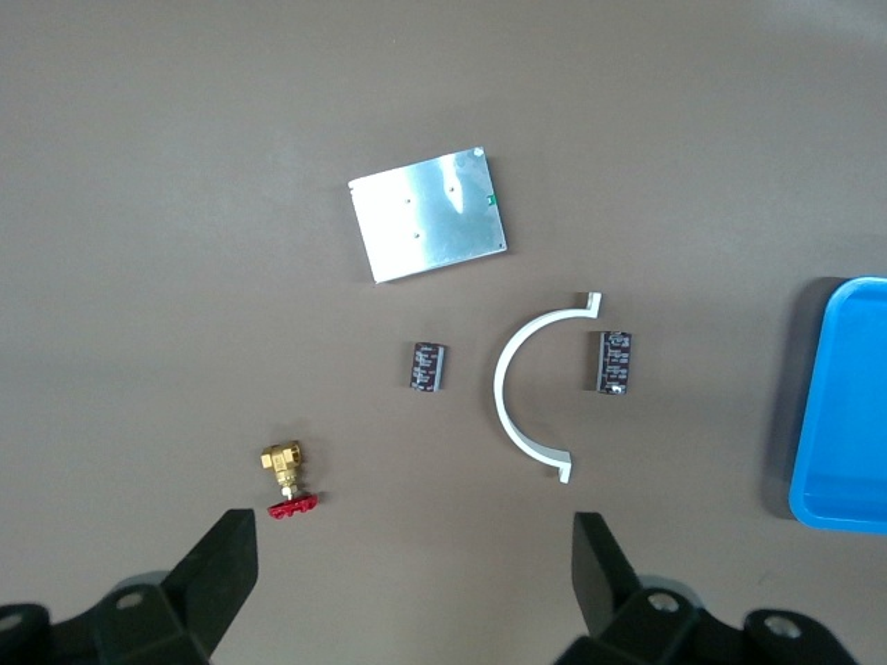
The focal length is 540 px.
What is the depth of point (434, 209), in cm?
50.4
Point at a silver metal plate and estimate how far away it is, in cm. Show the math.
Position in the image: (426, 214)
Endpoints: (362, 231), (495, 198)
Apparent size = sqrt((495 - 362)^2 + (231 - 198)^2) = 137 px
Real size ≈ 12.9 cm
Depth = focal length * real size / apparent size = 540 * 12.9 / 137 = 50.8 cm
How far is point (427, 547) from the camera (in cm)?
59.9
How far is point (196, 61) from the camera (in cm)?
52.4
